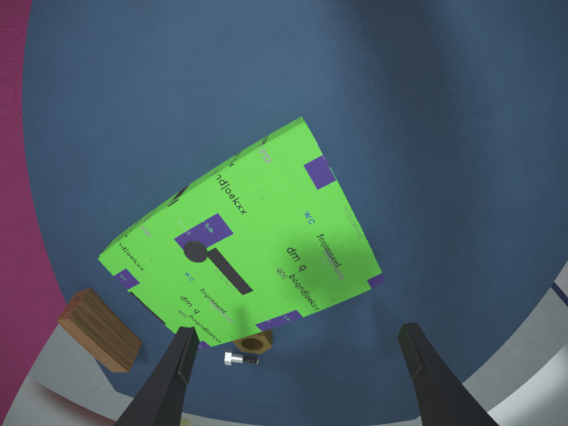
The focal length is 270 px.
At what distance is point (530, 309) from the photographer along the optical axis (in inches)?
11.80

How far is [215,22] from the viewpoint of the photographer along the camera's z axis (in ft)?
0.480

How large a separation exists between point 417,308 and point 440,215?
0.411ft

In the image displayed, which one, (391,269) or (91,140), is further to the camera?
(391,269)

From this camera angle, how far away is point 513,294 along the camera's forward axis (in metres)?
0.275

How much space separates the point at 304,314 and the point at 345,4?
0.825 feet

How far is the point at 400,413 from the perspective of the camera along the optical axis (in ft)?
1.512

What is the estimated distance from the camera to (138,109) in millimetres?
174

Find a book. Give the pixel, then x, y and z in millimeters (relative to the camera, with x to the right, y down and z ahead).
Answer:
(251, 242), at (-23, 22, 194)

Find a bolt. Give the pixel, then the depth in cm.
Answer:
[238,358], 29.6 cm

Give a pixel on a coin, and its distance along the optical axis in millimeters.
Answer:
[195,251], 196 millimeters

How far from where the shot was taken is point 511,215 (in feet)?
0.703

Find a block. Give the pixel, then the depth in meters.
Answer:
(99,331), 0.250 meters

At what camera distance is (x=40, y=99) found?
16.1cm

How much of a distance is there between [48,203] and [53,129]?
0.282 feet

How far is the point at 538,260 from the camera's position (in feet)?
0.808

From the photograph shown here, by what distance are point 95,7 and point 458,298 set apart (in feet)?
1.554

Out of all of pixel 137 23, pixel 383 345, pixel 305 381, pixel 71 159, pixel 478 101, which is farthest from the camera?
pixel 305 381

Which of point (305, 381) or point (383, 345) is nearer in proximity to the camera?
point (383, 345)

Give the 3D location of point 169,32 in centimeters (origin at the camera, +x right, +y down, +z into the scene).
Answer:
(-8.2, -12.8, 14.8)

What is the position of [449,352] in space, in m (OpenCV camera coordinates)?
(0.263, 0.224, 0.330)
